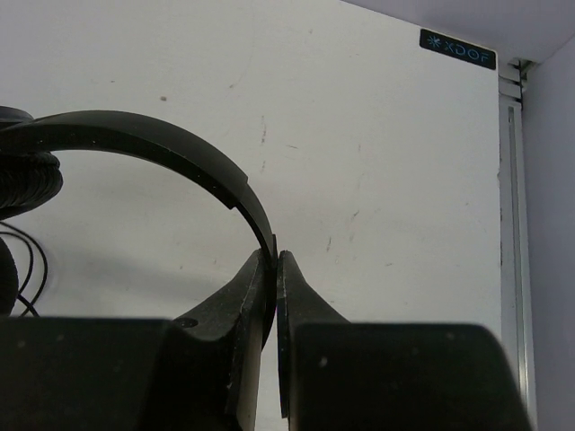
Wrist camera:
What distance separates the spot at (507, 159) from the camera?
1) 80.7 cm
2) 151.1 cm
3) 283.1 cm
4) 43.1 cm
4)
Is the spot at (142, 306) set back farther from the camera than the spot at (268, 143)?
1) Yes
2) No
2)
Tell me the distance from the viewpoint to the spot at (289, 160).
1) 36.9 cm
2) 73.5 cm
1)
